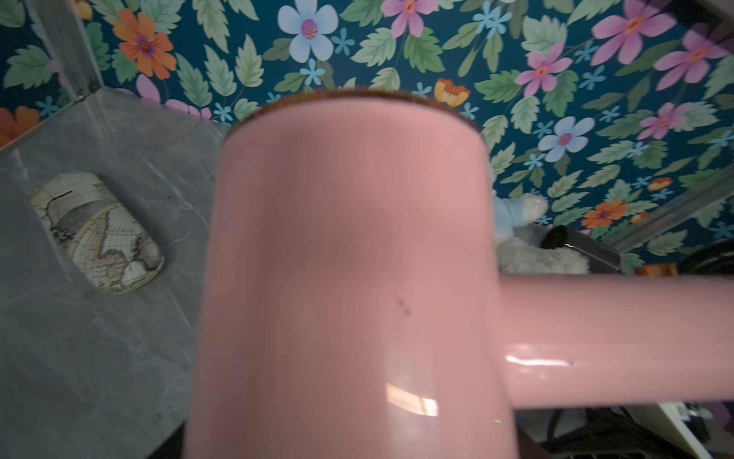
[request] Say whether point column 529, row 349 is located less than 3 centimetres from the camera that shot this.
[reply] No.
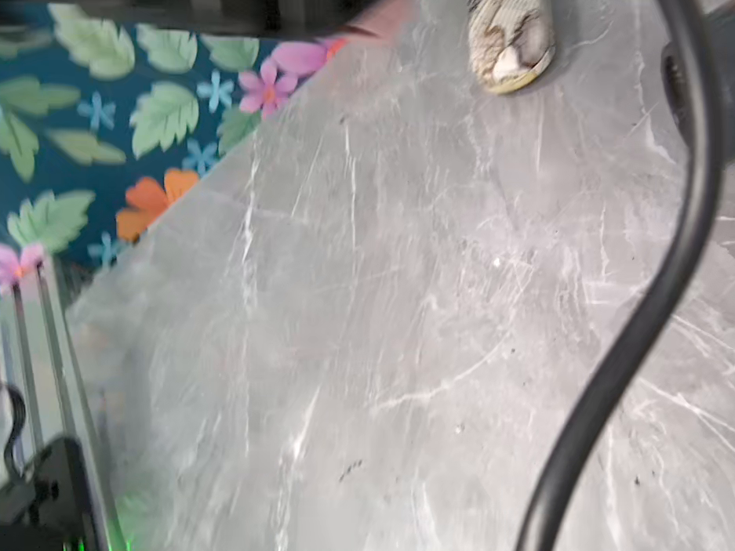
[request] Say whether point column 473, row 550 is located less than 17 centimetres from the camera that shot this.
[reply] No.
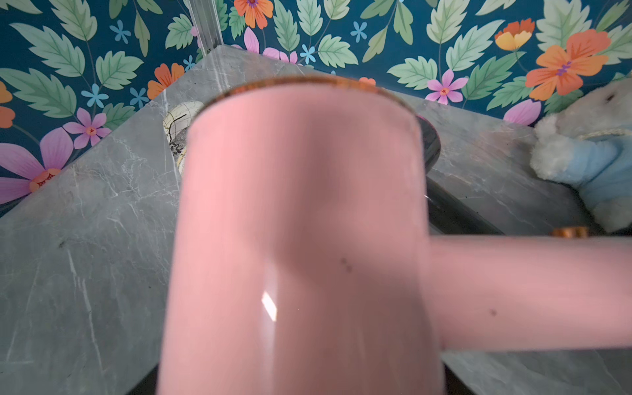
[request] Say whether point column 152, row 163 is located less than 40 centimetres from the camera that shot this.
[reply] Yes.
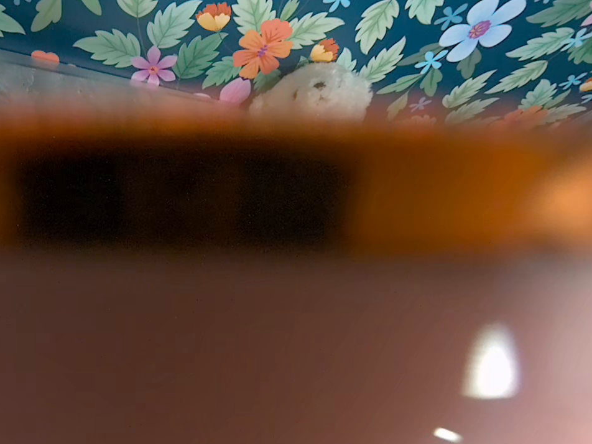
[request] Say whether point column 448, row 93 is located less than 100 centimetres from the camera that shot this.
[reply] Yes.
